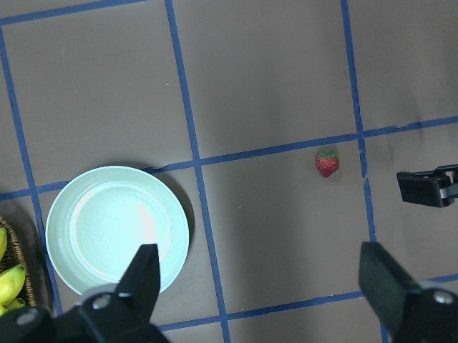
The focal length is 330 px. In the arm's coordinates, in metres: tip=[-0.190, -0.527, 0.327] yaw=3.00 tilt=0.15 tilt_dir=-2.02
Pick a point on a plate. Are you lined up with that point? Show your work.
Plate: pixel (115, 209)
Spot straight below the gripper: (238, 183)
Offset right in the picture ≈ -0.170 m
Offset up in the picture ≈ -0.033 m
Picture right, in the arm's axes = (cos(yaw), sin(yaw)) = (cos(3.00), sin(3.00)) = (-0.990, 0.141)
Picture up, in the arm's axes = (-sin(yaw), cos(yaw)) = (-0.141, -0.990)
Move = offset right × picture right + offset up × picture up = -0.170 × (-0.990, 0.141) + (-0.033) × (-0.141, -0.990) = (0.173, 0.009) m
Target = tip + move = (-0.190, -0.527) + (0.173, 0.009) = (-0.017, -0.518) m
Length of the move = √(0.173² + 0.009²) = 0.173 m
Lined up (within 0.02 m)? 0.173 ≥ 0.02, so no
